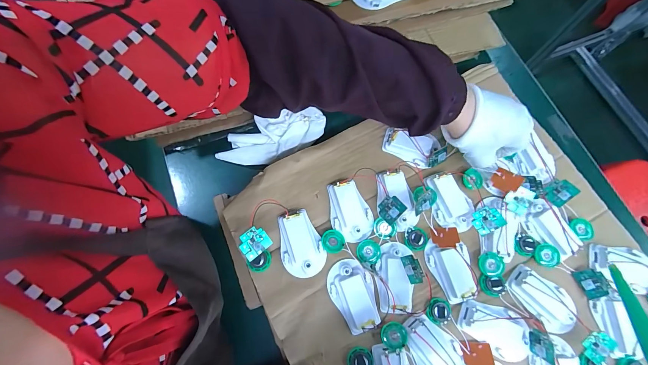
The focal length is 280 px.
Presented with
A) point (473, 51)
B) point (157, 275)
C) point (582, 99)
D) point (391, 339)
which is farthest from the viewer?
point (582, 99)

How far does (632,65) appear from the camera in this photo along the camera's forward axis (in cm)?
123.8

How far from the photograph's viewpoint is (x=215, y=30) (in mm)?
205

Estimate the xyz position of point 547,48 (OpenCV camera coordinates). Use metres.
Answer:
(0.929, -0.556, 1.170)

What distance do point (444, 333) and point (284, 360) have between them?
19.0 cm

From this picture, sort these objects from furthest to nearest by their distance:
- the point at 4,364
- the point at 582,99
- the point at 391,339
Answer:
the point at 582,99
the point at 391,339
the point at 4,364

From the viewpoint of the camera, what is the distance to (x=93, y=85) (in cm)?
16.9

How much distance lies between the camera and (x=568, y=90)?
1311 mm

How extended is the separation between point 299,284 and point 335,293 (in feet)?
0.147

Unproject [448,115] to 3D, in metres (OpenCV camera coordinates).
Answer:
(0.126, -0.068, 0.285)

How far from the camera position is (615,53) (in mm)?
1307

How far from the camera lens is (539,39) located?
1.175m

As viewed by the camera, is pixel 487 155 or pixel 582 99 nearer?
pixel 487 155

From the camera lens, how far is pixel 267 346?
345mm

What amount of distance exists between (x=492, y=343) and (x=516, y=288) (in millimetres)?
70

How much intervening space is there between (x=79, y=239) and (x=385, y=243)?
0.962 ft

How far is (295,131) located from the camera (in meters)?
0.408

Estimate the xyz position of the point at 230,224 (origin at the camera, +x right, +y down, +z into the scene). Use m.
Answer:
(-0.116, 0.052, 0.349)

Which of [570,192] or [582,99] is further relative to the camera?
[582,99]

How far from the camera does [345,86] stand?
0.822 ft

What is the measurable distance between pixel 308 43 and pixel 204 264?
23.4cm

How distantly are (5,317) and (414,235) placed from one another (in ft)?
1.121
